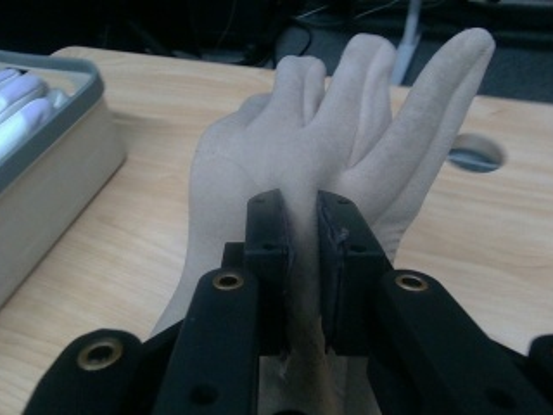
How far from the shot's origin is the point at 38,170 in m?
0.258

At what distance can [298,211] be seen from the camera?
0.116 meters

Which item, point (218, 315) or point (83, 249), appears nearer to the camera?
point (218, 315)

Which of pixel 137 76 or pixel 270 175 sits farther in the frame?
pixel 137 76

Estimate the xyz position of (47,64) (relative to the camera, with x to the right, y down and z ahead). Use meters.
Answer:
(-0.205, -0.128, 0.326)

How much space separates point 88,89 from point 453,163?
0.302m

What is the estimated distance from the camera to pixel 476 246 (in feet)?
0.881

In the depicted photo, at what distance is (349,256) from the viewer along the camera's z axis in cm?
7.4

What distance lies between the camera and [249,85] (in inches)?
16.74

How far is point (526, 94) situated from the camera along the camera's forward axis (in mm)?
1313

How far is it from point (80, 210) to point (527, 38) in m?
1.813

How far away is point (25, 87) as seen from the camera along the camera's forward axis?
0.311 metres

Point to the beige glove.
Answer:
[258,165]

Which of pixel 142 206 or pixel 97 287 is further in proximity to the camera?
pixel 142 206

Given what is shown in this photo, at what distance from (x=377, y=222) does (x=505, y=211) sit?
20.4cm

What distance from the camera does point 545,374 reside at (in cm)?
5.4

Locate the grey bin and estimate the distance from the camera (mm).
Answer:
[7,217], 245 mm

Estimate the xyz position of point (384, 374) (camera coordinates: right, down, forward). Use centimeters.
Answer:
(2.0, 3.0, 6.9)

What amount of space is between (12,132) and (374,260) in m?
0.308
